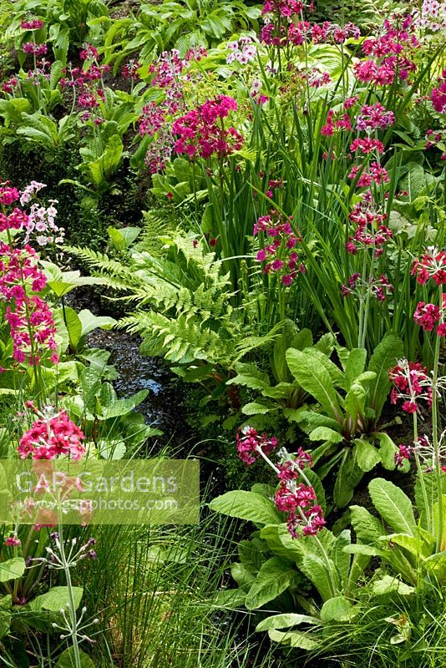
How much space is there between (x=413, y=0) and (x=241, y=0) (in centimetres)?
359

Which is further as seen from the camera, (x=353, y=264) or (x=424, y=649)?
(x=353, y=264)

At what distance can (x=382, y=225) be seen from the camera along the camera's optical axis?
3020 mm

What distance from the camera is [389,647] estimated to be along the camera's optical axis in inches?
94.4

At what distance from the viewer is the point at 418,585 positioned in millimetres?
2465

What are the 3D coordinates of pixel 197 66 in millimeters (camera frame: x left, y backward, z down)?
(148, -4605, -1559)

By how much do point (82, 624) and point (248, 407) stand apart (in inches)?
47.5

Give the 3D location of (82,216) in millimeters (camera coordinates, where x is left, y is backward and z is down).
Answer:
(987, -5547, -823)

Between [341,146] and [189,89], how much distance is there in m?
0.87

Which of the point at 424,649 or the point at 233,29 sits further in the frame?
the point at 233,29

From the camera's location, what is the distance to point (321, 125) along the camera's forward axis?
3967 millimetres

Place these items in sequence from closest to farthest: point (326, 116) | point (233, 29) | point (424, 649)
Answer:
point (424, 649), point (326, 116), point (233, 29)

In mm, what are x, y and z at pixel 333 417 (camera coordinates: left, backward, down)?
(-444, -3174, 333)

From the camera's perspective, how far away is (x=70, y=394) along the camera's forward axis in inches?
138

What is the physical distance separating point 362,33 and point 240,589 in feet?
18.7

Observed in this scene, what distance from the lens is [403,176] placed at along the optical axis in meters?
4.04

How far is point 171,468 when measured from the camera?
3365 mm

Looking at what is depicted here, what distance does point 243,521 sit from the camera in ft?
10.9

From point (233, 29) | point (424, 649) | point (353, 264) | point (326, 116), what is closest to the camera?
point (424, 649)

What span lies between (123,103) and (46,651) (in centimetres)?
452

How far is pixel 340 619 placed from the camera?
2.51 m

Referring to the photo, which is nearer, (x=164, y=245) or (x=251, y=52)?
(x=251, y=52)

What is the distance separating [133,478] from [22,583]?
1.98ft
